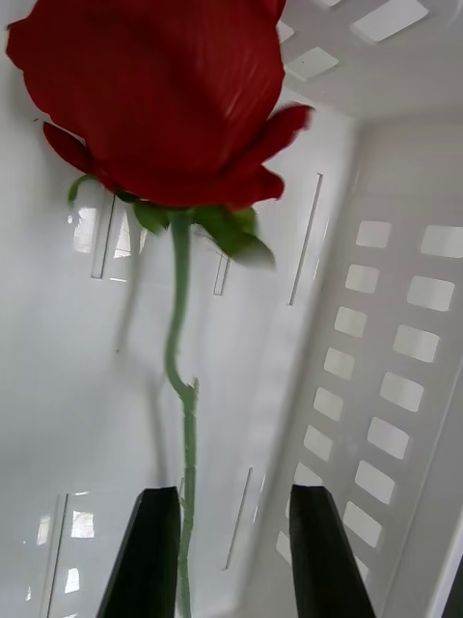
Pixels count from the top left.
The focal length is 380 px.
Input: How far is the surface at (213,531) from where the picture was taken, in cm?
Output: 22.6 cm.
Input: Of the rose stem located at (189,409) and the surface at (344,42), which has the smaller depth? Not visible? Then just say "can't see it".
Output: The surface at (344,42).
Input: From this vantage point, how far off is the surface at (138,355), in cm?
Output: 17.7 cm.
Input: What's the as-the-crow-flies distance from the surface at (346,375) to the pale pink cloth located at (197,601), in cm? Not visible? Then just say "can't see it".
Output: can't see it
